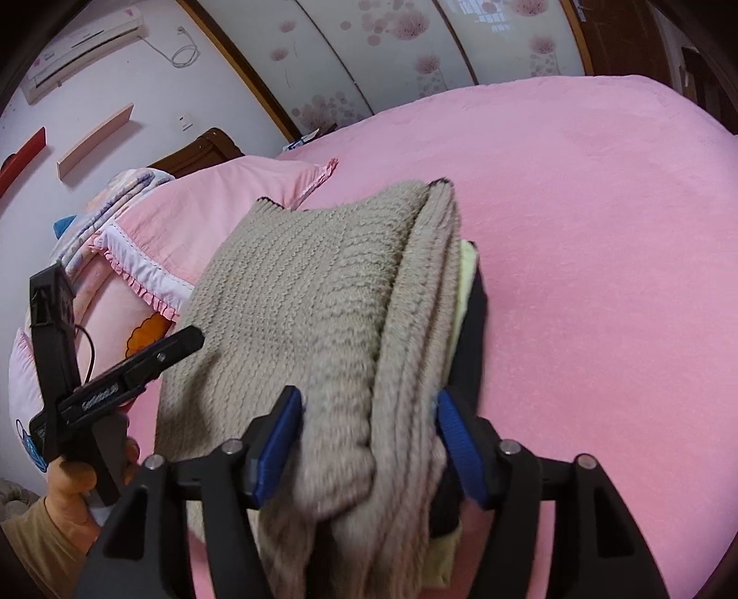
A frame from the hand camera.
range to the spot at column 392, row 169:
51.2 centimetres
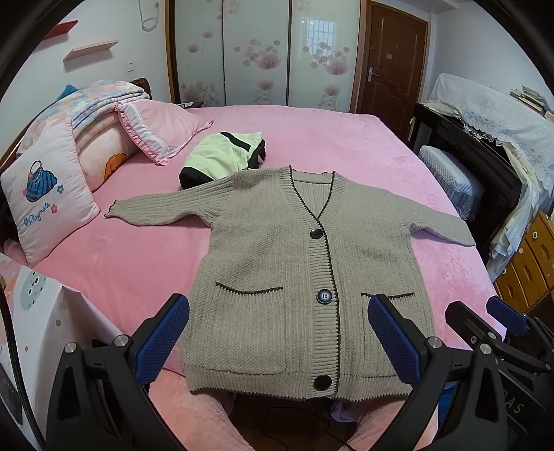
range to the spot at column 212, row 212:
52.4 centimetres
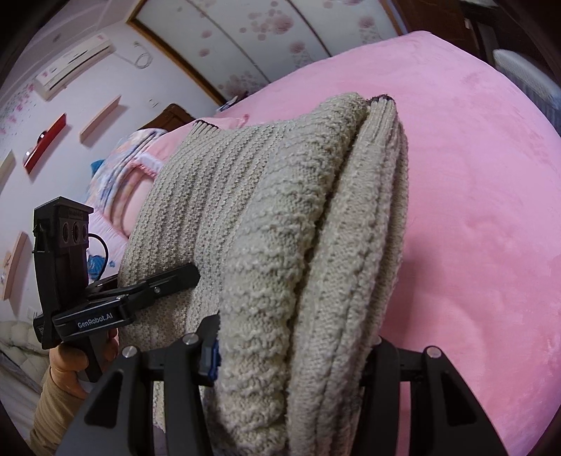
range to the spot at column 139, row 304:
12.4 centimetres
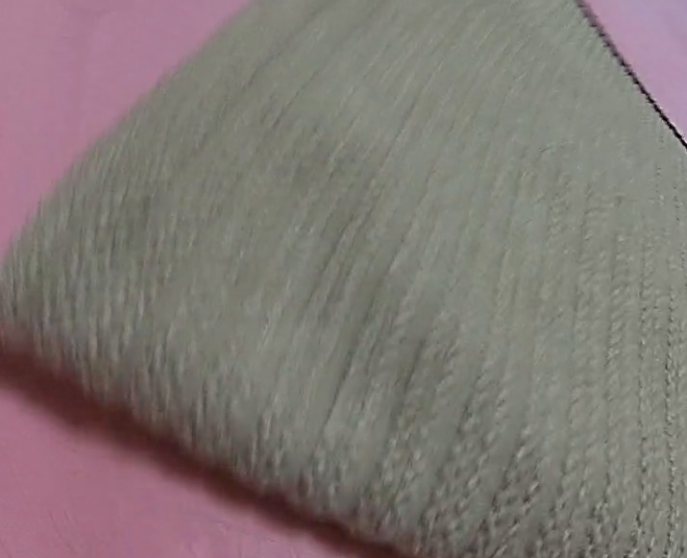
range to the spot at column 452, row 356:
14.7 centimetres
